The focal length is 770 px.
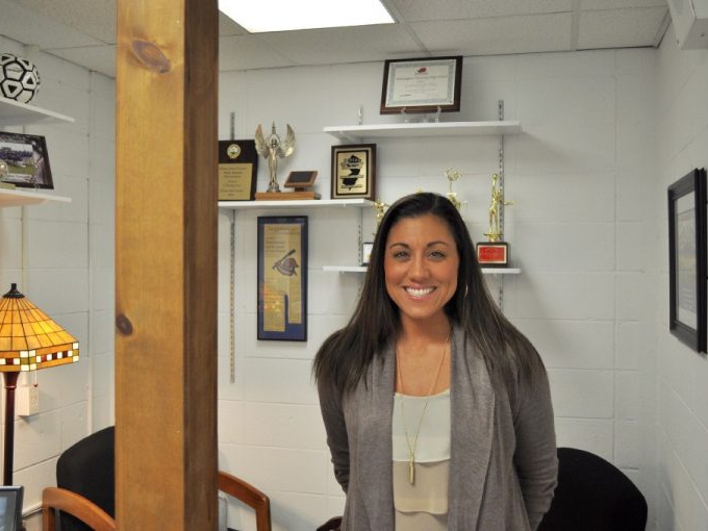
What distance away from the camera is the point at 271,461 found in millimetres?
3534

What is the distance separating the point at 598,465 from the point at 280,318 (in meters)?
1.51

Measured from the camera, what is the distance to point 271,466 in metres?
3.53

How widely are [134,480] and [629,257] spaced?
8.22 feet

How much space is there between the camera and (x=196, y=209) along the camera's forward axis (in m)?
1.10

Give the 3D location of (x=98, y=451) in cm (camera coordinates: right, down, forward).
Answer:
(-95, 69, 283)

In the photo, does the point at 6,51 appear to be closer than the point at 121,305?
No

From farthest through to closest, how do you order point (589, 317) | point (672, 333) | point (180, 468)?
point (589, 317) → point (672, 333) → point (180, 468)

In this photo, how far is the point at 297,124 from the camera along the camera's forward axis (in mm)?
3486

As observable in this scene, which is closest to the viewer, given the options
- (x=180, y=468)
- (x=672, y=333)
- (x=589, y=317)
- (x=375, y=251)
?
(x=180, y=468)

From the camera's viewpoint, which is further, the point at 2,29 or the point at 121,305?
the point at 2,29

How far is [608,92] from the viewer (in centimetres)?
314

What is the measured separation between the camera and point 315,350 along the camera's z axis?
11.4 ft

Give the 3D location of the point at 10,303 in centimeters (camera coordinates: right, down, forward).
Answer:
(-115, 13, 254)

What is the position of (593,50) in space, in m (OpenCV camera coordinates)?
(0.98, -0.88, 3.15)

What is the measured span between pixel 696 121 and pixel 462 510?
4.33 feet

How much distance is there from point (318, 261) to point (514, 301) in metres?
0.89

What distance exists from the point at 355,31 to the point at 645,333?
1.66 metres

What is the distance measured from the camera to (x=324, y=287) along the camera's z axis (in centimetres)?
345

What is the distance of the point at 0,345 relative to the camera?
245cm

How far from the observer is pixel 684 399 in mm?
2430

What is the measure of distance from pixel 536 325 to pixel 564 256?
31 centimetres

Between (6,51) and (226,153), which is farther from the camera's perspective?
(226,153)
